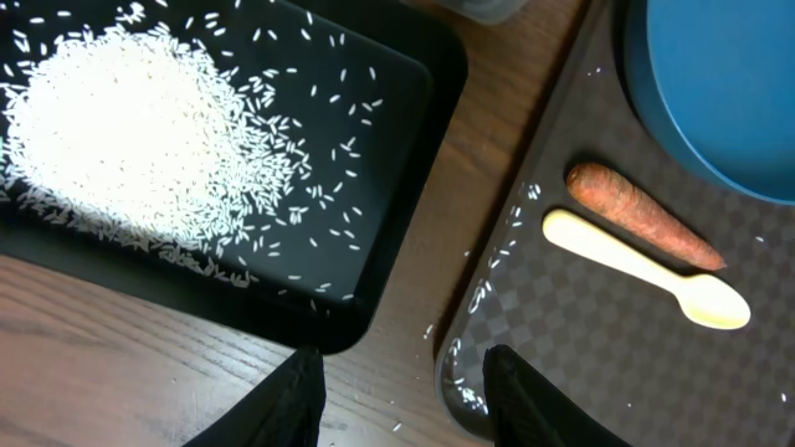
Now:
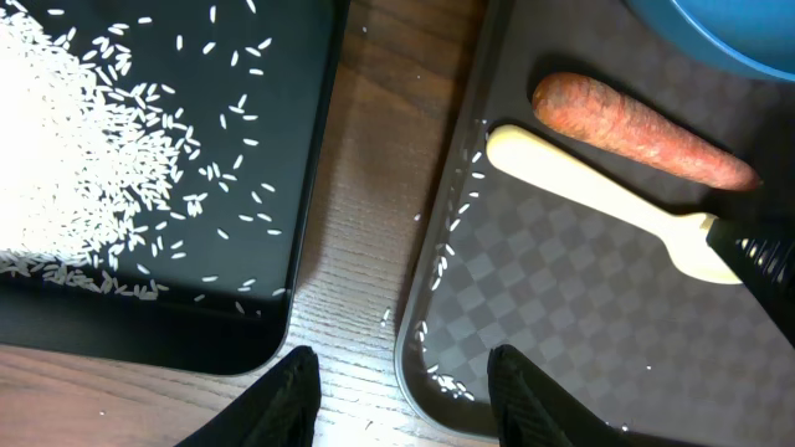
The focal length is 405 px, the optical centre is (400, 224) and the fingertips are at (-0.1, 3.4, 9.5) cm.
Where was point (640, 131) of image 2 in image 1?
[644, 214]
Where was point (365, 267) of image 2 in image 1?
[417, 287]
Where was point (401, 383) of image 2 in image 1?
[437, 390]
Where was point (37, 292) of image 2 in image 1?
[151, 266]
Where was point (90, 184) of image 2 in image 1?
[217, 185]
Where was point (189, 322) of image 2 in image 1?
[272, 310]
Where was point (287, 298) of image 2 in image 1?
[357, 304]
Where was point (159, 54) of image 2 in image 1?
[296, 96]
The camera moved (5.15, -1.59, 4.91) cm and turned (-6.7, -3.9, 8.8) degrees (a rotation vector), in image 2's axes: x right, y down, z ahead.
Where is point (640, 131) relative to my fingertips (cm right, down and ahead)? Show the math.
Same point in image 1: (644, 214)
Lens distortion: small
With the camera's turn undone = (644, 214) rotated by (6.7, 3.9, -8.8) degrees = (679, 123)
Parallax in x = 679 - 640 = 39 px
Pixels from centre = 679 - 400 = 279 px
Depth = (focal length * move right - pixels from centre * move ahead) / parallax = (405 * 5.15 - 279 * 4.91) / 39 = (2085.75 - 1369.89) / 39 = 715.86 / 39 = 18.4 cm
Right of the camera = (x - centre x) * depth / focal length = (640 - 400) * 18.4 / 405 = 10.9 cm
Down from the camera = (y - centre y) * depth / focal length = (131 - 224) * 18.4 / 405 = -4.2 cm
Offset = (right, down, depth) - fingertips = (10.9, -4.2, 18.4) - (-0.1, 3.4, 9.5) = (11.0, -7.6, 8.9) cm
Is that point where the fingertips would close? no
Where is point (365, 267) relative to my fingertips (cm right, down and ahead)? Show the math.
Same point in image 1: (417, 287)
Lens distortion: small
With the camera's turn undone = (417, 287) rotated by (6.7, 3.9, -8.8) degrees = (450, 234)
Parallax in x = 450 - 365 = 85 px
Pixels from centre = 450 - 400 = 50 px
Depth = (focal length * move right - pixels from centre * move ahead) / parallax = (405 * 5.15 - 50 * 4.91) / 85 = (2085.75 - 245.5) / 85 = 1840.25 / 85 = 21.6 cm
Right of the camera = (x - centre x) * depth / focal length = (365 - 400) * 21.6 / 405 = -1.9 cm
Down from the camera = (y - centre y) * depth / focal length = (267 - 224) * 21.6 / 405 = 2.3 cm
Offset = (right, down, depth) - fingertips = (-1.9, 2.3, 21.6) - (-0.1, 3.4, 9.5) = (-1.8, -1.1, 12.1) cm
Is that point where the fingertips would close? no
